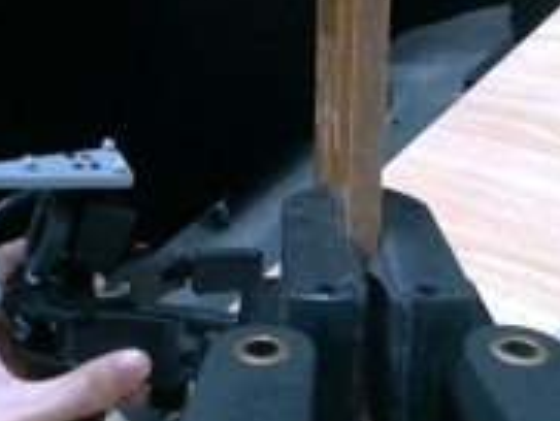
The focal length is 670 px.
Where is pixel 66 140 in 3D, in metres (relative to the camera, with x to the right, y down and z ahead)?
(-0.377, -0.124, 1.190)

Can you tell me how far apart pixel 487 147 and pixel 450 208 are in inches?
2.33

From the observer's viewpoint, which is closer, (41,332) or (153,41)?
(41,332)

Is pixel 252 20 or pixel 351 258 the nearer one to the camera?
pixel 351 258

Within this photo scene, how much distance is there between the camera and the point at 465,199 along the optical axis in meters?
0.399

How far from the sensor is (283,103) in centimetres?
144.6

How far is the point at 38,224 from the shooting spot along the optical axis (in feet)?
0.928

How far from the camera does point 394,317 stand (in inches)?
3.07

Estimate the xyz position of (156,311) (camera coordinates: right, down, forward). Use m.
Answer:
(-0.051, 0.042, 0.281)

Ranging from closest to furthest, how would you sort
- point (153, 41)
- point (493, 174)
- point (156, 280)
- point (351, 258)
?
point (351, 258) → point (156, 280) → point (493, 174) → point (153, 41)

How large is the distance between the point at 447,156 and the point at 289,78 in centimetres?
102.8

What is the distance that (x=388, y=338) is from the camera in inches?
3.11

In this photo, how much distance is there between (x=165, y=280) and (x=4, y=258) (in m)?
0.080

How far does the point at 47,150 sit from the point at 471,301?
118.5 centimetres

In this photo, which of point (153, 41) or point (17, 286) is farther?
point (153, 41)

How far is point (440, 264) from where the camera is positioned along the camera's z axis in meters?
0.084

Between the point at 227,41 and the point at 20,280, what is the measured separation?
1092 millimetres

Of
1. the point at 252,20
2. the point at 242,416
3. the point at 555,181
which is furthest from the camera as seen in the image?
the point at 252,20

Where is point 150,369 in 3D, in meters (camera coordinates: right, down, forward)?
(-0.054, 0.066, 0.280)

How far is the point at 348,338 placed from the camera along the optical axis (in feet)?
0.257

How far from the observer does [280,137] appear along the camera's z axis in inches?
57.88

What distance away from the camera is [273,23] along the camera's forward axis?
1.368 m

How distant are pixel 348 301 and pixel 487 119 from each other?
405 mm
